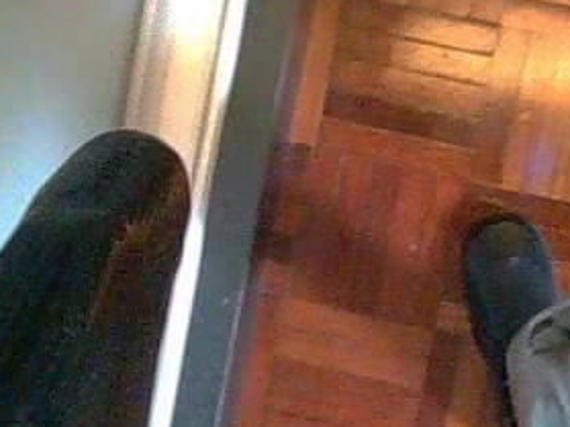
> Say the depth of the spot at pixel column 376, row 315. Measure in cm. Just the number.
67.4
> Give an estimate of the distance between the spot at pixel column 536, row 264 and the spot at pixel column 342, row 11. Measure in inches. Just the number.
9.8
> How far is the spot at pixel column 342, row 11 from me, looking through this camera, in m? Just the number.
0.652
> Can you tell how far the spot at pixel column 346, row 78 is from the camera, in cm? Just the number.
65.7
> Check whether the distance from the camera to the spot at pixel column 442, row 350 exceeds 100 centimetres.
no
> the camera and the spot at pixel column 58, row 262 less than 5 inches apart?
yes
